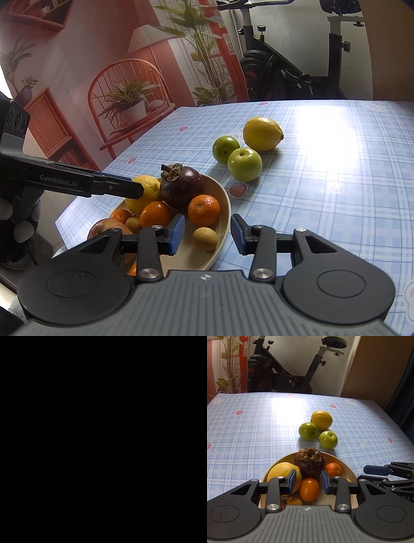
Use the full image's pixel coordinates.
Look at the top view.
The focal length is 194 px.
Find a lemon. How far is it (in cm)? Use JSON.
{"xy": [149, 186], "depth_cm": 25.6}
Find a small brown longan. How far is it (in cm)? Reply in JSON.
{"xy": [204, 239], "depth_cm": 15.7}
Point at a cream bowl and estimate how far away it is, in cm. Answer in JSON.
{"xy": [227, 207], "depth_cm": 20.8}
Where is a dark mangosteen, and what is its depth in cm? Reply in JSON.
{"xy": [181, 187], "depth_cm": 23.4}
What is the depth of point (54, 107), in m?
0.705
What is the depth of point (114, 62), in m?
0.774
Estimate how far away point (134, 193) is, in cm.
18.7
